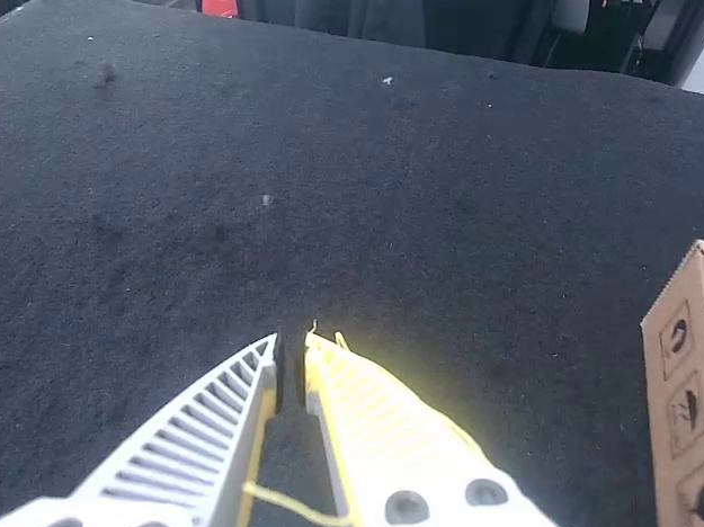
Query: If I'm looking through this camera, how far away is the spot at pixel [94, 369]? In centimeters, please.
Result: The camera is 24.5 centimeters from the spot at pixel [94, 369].
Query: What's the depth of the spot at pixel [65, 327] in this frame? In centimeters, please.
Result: It's roughly 26.0 centimeters from the lens.
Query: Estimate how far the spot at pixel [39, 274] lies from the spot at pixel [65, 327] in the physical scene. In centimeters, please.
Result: Approximately 4.5 centimeters.
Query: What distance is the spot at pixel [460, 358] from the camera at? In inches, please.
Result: It's about 10.1 inches away.
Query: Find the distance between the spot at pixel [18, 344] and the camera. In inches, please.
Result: The camera is 10.0 inches from the spot at pixel [18, 344].
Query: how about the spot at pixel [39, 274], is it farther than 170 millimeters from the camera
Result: yes
